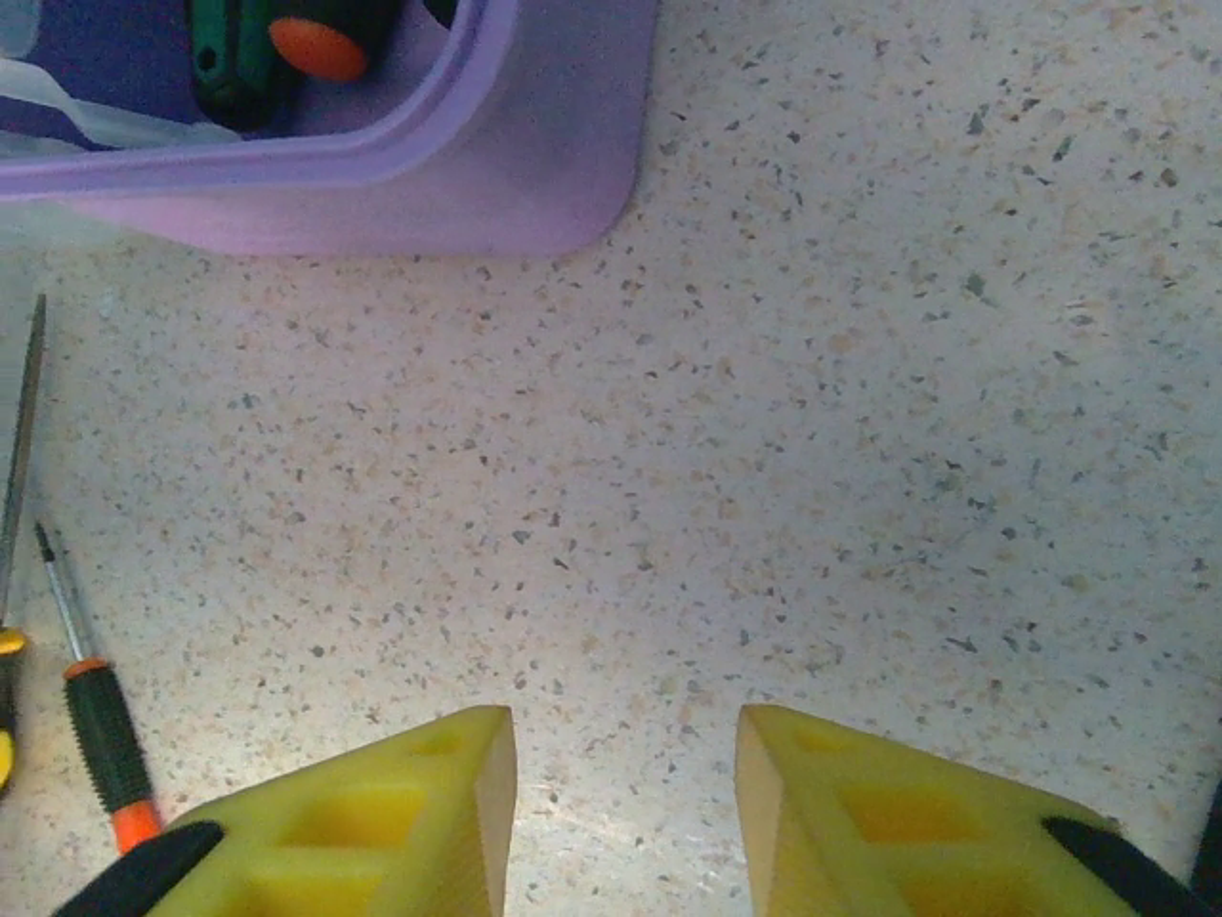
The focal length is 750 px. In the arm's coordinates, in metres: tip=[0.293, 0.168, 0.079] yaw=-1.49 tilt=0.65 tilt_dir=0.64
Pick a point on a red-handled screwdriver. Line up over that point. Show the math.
Red-handled screwdriver: pixel (104, 725)
Where the gripper would land: (746, 654)
Error right in the picture ~ -0.192 m
Error up in the picture ~ -0.031 m
Picture right, in the arm's axes = (cos(yaw), sin(yaw)) = (cos(-1.49), sin(-1.49)) = (0.081, -0.997)
Picture up, in the arm's axes = (-sin(yaw), cos(yaw)) = (0.997, 0.081)
Move = error right * picture right + error up * picture up = -0.192 * (0.081, -0.997) + (-0.031) * (0.997, 0.081) = (-0.046, 0.189) m
Goal = tip + move = (0.293, 0.168) + (-0.046, 0.189) = (0.247, 0.357) m
Distance to move = sqrt((-0.046)**2 + 0.189**2) = 0.195 m
Lined up before moving (within 0.02 m)? 0.195 >= 0.02, so no
